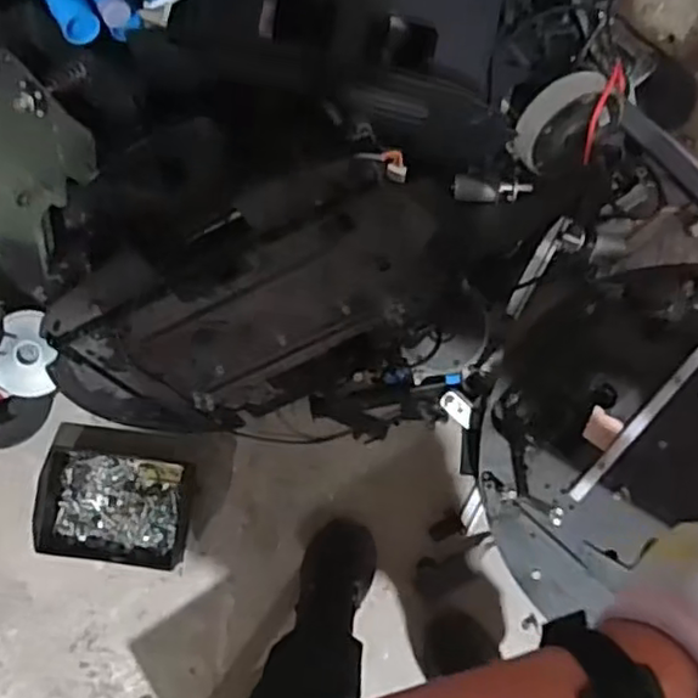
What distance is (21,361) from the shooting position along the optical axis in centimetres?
109.5

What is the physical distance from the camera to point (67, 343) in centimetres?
88.7

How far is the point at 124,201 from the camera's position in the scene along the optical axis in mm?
844

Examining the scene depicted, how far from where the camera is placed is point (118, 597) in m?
1.236

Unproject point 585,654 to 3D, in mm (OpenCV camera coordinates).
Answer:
(104, 135, 334)

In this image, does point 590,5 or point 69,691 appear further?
point 69,691

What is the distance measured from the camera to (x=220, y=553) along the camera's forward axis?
1.245 meters

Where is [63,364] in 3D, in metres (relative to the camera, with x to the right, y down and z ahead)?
(-0.360, 0.019, 0.926)

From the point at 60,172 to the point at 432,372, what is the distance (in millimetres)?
646

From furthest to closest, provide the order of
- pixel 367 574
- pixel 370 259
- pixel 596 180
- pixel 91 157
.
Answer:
1. pixel 367 574
2. pixel 596 180
3. pixel 370 259
4. pixel 91 157

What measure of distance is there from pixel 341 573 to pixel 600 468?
0.419 metres

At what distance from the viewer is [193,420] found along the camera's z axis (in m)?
1.152

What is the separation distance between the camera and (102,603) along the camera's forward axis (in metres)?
1.241

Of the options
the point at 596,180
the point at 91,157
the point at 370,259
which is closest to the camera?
the point at 91,157

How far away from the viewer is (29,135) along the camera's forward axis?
2.730 feet

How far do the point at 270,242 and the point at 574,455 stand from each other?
57.6cm

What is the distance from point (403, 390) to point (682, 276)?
0.459 metres

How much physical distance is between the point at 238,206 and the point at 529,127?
0.419 meters

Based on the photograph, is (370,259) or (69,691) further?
(69,691)

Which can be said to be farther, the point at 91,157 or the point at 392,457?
the point at 392,457

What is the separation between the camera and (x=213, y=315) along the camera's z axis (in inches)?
37.47

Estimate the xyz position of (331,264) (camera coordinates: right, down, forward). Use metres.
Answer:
(-0.023, -0.109, 0.951)

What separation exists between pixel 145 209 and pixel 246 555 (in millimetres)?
651
